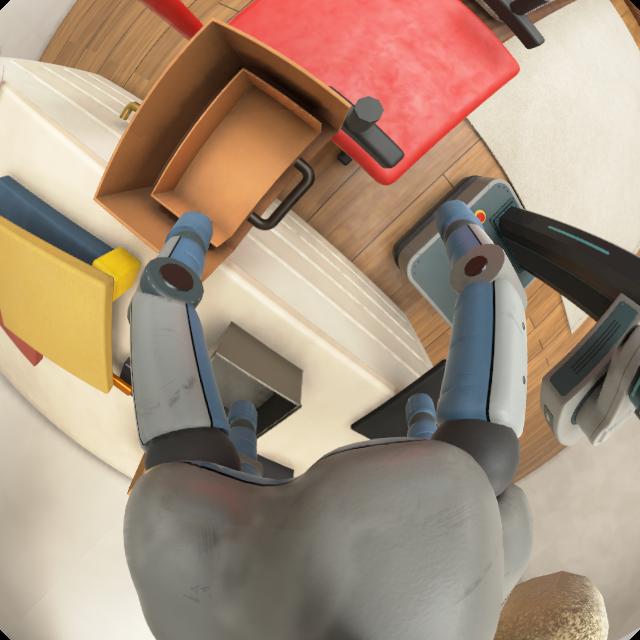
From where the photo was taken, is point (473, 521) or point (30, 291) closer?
point (473, 521)

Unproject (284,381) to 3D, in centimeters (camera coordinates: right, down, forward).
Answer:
(-4.0, 6.9, 29.6)

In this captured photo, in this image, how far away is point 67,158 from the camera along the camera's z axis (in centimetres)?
18.2

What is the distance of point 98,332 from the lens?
21.9 cm

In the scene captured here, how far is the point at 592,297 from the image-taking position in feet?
1.343

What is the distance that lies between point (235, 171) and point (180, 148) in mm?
58

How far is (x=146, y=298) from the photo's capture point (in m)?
0.064

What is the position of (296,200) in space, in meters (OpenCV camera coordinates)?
(-0.019, -0.096, 0.202)

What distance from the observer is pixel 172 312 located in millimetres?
64

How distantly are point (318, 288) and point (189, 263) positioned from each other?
408mm

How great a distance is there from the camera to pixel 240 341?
0.945 feet

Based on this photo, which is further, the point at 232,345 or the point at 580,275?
the point at 580,275

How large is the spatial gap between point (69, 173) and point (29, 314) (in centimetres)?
18.7

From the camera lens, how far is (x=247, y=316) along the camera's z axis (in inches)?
11.74

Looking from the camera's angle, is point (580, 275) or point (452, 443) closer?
point (452, 443)

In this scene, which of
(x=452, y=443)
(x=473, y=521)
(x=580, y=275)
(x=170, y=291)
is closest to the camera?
(x=473, y=521)

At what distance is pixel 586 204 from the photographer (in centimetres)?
82.9

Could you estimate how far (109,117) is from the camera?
32.6cm

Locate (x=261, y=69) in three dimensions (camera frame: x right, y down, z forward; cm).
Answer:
(-4.9, -21.2, 15.3)

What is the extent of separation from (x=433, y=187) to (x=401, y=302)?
1.703 feet

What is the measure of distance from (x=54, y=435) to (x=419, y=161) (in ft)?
5.123

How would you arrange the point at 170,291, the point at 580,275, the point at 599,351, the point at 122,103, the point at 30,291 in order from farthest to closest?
the point at 122,103 > the point at 580,275 > the point at 599,351 > the point at 30,291 > the point at 170,291

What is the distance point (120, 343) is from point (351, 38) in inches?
27.35
